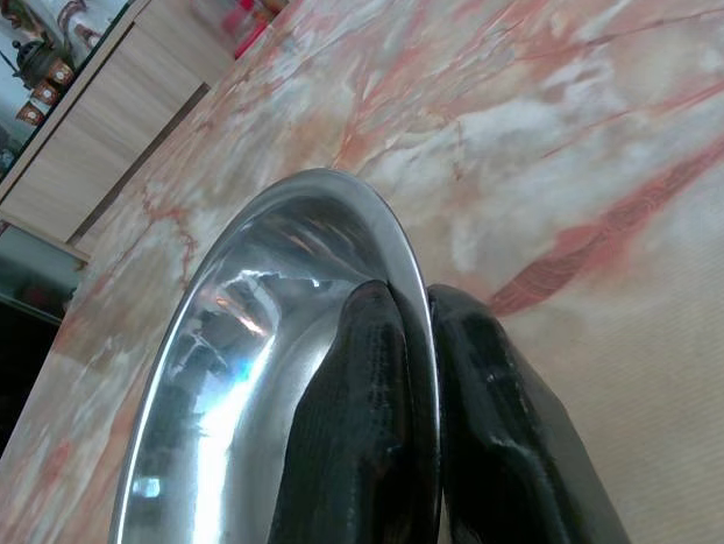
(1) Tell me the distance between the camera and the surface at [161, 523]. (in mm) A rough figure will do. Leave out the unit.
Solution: 172
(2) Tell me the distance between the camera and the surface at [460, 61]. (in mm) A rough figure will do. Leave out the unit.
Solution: 266
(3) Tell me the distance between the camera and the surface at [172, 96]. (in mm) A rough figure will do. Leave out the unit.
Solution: 950
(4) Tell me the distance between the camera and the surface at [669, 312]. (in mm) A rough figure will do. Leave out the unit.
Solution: 121
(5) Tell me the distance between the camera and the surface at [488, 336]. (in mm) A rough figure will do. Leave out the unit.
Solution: 71
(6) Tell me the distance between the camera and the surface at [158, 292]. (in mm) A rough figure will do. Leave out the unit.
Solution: 420
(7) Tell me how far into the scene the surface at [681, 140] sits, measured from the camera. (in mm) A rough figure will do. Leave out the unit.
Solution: 146
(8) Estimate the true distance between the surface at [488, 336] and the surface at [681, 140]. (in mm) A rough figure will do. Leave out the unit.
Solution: 122
